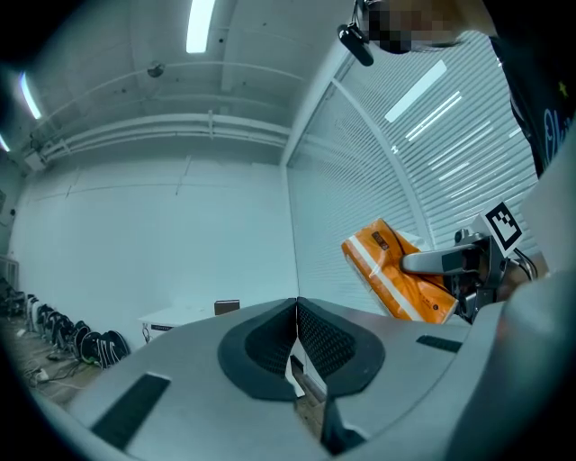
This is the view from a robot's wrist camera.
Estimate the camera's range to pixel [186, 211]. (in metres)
1.51

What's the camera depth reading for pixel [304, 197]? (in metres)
1.41

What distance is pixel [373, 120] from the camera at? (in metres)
0.59

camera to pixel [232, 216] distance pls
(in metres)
1.71

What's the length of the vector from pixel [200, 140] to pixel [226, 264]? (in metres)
2.13

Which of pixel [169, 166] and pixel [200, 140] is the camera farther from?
pixel [200, 140]

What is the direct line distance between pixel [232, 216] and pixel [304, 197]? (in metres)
0.97

